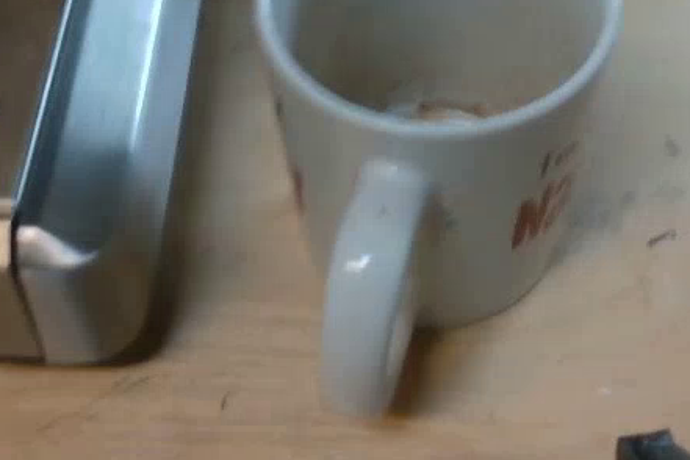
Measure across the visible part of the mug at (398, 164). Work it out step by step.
True size ≈ 7.3 cm
Edge pixels: (287, 164), (579, 164)
Size in pixels = 579 − 287 = 292 px
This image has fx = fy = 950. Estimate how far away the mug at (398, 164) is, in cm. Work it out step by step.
Depth = focal length × true size ÷ size in pixels = 950 × 7.3 ÷ 292 = 23.8 cm
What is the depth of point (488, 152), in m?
0.208
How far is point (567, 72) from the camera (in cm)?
24.6
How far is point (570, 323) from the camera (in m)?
0.288
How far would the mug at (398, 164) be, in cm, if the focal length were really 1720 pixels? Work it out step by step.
Depth = focal length × true size ÷ size in pixels = 1720 × 7.3 ÷ 292 = 43.0 cm
